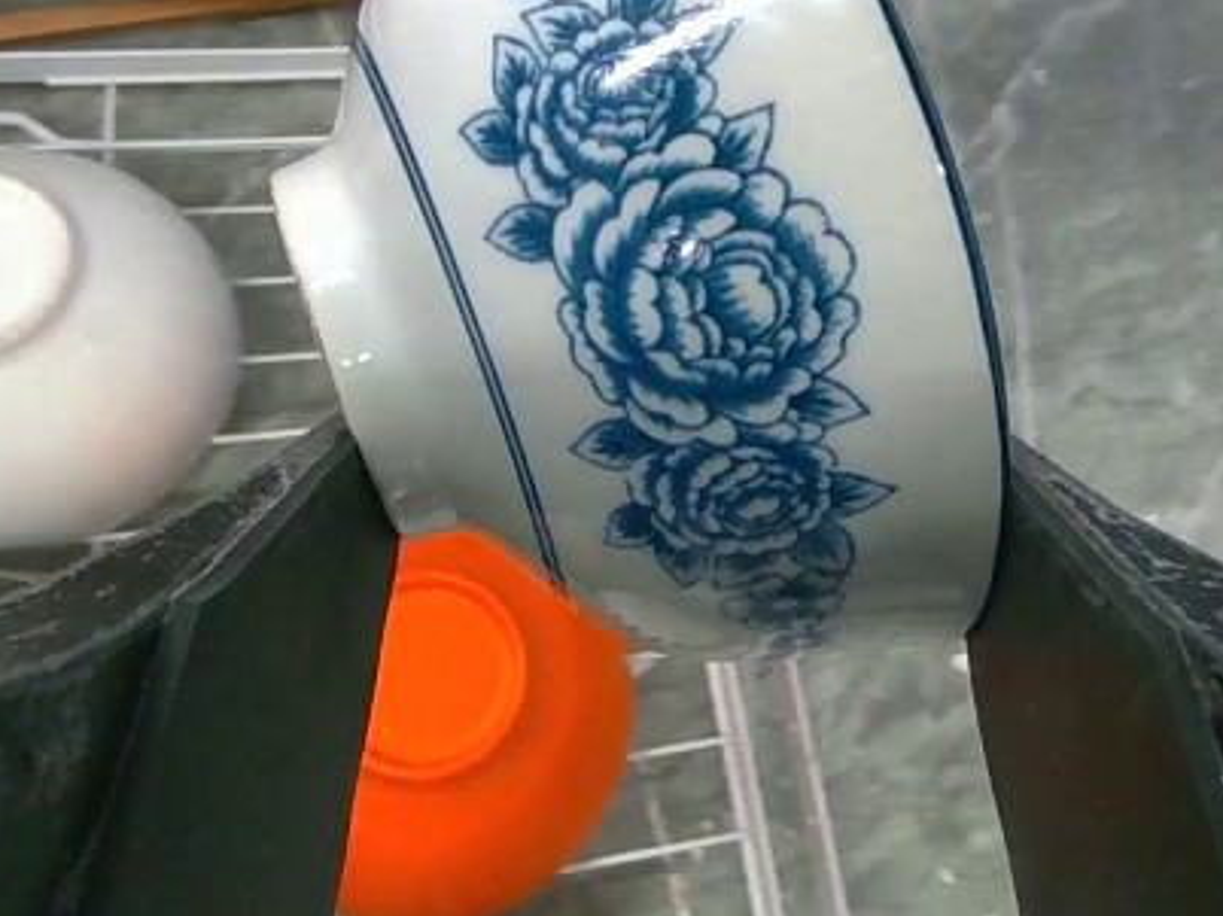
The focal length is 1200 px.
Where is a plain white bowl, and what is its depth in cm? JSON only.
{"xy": [7, 336], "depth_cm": 28.8}
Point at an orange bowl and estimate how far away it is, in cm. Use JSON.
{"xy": [500, 728], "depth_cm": 27.8}
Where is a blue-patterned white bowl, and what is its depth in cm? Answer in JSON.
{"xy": [628, 235], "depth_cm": 10.4}
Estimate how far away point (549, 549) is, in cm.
12.0
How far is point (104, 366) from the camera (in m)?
0.31
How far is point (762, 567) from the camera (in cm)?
11.6
